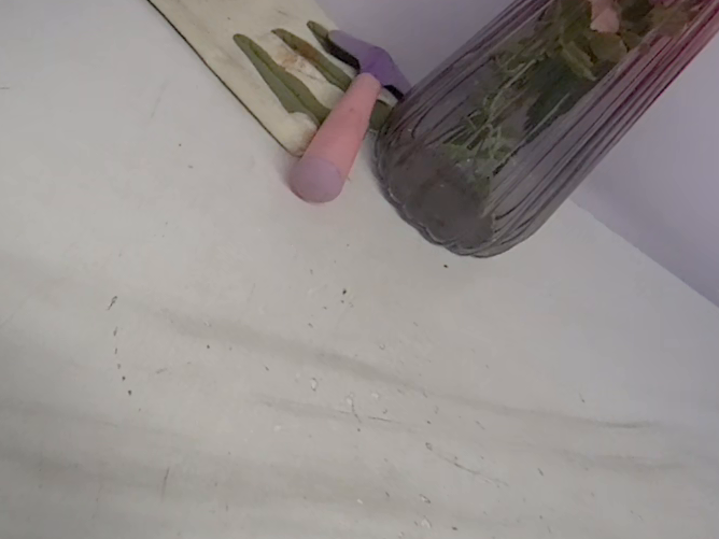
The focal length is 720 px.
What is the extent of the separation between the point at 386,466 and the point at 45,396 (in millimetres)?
154

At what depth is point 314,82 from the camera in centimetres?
45.3

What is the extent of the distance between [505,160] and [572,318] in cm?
11.4

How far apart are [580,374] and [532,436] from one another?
70 millimetres

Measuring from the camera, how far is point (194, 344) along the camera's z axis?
0.984ft

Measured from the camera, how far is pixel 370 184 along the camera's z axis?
1.468 feet

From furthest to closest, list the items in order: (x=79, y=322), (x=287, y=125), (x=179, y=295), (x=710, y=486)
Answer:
1. (x=710, y=486)
2. (x=287, y=125)
3. (x=179, y=295)
4. (x=79, y=322)

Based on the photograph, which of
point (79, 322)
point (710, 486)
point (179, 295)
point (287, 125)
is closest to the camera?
point (79, 322)

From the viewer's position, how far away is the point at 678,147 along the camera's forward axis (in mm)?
583

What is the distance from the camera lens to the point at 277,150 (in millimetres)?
413

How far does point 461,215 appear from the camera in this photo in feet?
1.450

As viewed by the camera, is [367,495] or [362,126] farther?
[362,126]

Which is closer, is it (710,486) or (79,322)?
(79,322)

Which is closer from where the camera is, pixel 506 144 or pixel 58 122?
pixel 58 122

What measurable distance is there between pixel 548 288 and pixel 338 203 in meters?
0.150

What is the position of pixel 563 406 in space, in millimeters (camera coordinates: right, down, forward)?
(100, 69, 436)

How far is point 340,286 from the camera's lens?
0.380m

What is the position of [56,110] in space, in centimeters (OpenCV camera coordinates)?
(-14.3, -7.2, 32.6)

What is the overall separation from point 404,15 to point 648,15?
0.204m

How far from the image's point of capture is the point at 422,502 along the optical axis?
33.1 cm

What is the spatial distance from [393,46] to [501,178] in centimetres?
17.4

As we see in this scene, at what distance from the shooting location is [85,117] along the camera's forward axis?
1.100 feet

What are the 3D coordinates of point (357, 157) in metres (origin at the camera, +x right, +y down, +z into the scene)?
(-0.006, -0.062, 0.453)
